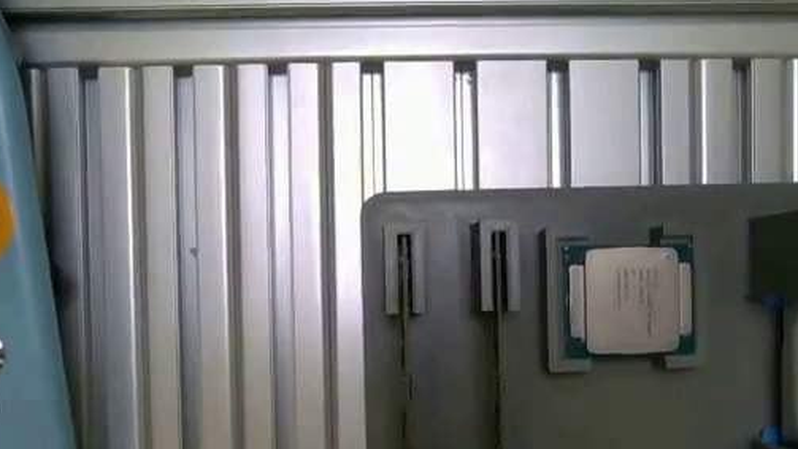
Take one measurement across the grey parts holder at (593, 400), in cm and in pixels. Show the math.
Actual size ≈ 17.2 cm
Endpoints: (367, 402), (774, 399)
Apparent size = sqrt((774 - 367)^2 + (402 - 399)^2) = 407 px
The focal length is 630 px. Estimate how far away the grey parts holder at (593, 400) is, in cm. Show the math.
Depth = focal length * actual size / apparent size = 630 * 17.2 / 407 = 26.6 cm
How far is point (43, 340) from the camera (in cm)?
22.9
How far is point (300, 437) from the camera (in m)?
0.267
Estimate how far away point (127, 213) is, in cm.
26.4
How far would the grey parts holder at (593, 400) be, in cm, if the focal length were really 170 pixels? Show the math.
Depth = focal length * actual size / apparent size = 170 * 17.2 / 407 = 7.2 cm
